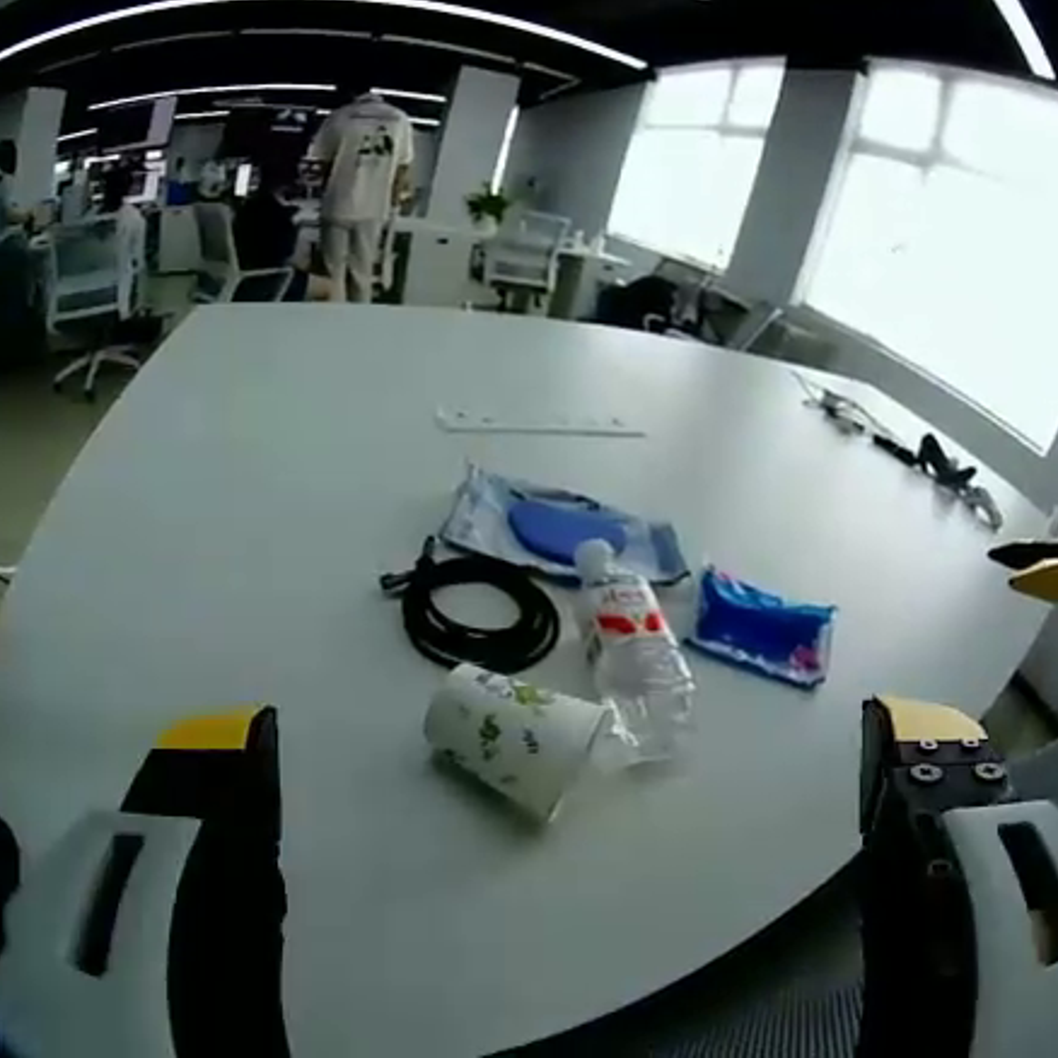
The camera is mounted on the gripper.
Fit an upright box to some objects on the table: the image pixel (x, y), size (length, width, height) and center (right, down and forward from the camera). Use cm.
- floral paper cup: [527, 742], [8.2, 5.4, 6.4], [-1.5, 11.7, 25.8] cm
- clear plastic bottle: [641, 672], [16.6, 4.7, 5.6], [5.7, 7.7, 34.2] cm

